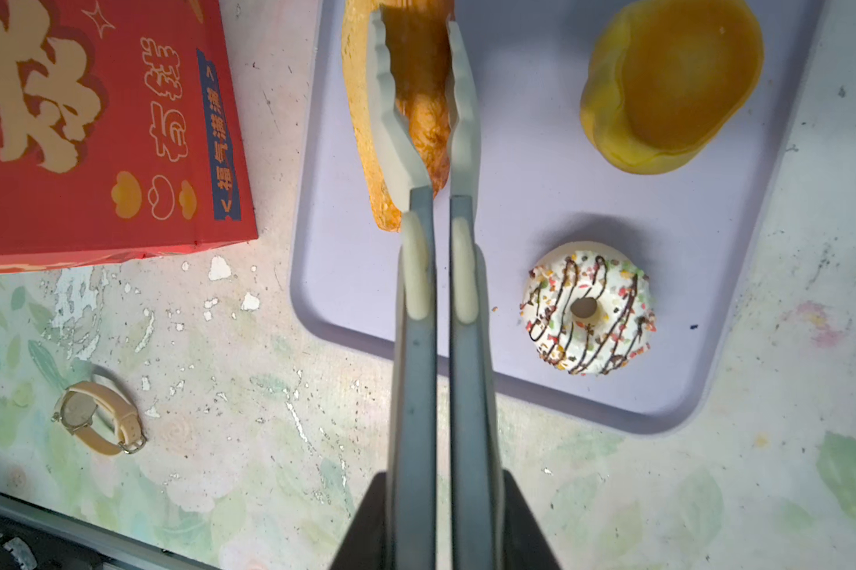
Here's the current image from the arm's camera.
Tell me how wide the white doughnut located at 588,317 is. 6.7 cm
